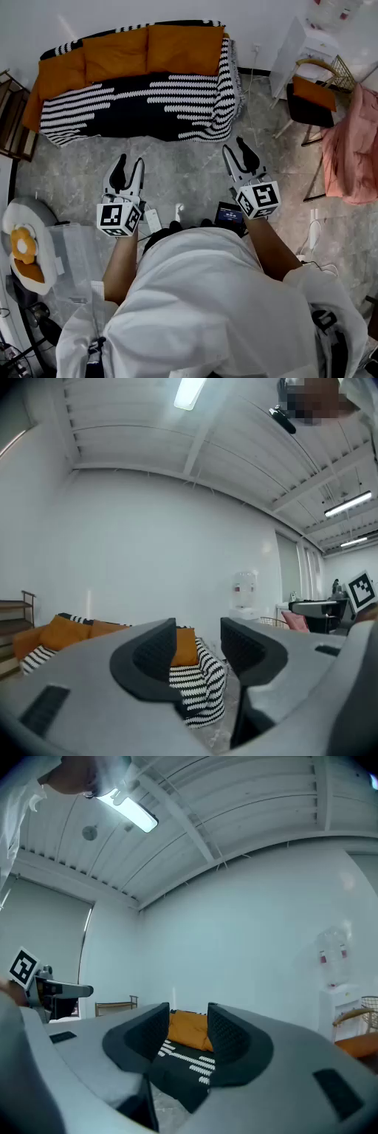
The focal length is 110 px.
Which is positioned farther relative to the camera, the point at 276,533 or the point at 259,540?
the point at 276,533

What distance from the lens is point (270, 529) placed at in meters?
2.08

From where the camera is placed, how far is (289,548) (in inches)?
97.67

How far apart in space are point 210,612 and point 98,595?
1335 millimetres

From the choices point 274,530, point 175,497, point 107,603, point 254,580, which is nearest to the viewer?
point 107,603

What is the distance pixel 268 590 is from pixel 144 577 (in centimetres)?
198.7

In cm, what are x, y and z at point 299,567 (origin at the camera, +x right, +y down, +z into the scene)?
(331.3, 4.8, 251.1)

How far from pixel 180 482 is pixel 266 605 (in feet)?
8.40

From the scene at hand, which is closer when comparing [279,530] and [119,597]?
[119,597]

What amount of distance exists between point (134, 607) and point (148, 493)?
1531 millimetres

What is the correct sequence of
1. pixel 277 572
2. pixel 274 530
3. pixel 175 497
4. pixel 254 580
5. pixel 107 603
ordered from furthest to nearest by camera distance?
pixel 274 530 → pixel 277 572 → pixel 175 497 → pixel 254 580 → pixel 107 603

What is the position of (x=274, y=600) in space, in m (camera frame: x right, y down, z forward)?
(1.593, 0.633, 1.727)

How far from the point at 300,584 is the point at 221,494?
3.28 meters

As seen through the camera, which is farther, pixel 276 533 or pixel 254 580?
pixel 276 533

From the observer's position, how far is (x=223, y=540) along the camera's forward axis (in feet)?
5.34

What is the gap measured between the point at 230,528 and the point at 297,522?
2.49m

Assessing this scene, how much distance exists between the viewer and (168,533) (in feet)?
4.62

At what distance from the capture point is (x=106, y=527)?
1201 millimetres

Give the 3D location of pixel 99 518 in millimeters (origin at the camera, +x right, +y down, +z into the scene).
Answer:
(-1165, -617, 1190)

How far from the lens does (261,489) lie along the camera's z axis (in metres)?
1.65

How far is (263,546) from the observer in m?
1.88

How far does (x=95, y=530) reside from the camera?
1.15 meters

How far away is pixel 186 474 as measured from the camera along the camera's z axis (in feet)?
4.62
